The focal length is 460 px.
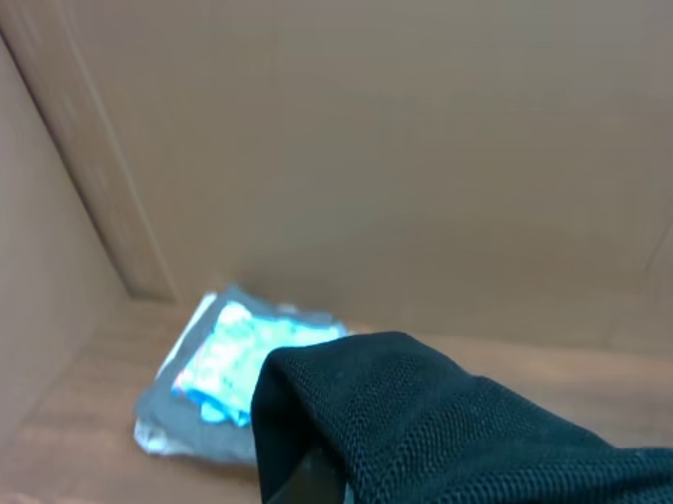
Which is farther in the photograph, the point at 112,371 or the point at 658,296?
the point at 112,371

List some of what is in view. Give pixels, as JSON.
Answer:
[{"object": "mesh fabric", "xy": [485, 434]}]

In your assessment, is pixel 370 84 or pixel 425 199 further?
pixel 425 199

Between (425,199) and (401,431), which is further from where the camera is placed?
(425,199)

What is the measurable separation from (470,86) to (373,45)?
12.6cm

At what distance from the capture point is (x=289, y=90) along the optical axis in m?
0.586

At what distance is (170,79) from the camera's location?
23.87 inches

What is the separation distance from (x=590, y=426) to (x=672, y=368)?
8.93 inches

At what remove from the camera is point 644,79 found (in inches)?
19.60

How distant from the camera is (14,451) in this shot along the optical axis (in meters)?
0.675

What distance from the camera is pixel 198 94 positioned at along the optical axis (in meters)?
0.612

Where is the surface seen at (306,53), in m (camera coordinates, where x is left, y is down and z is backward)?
(0.035, -0.239, -0.551)

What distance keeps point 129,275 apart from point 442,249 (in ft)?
1.900

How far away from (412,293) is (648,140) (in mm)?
416

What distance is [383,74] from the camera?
0.552 metres

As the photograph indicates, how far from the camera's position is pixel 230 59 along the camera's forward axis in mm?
574

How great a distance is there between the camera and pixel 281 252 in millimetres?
778

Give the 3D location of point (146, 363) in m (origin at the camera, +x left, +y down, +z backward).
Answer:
(0.318, 0.188, -0.794)
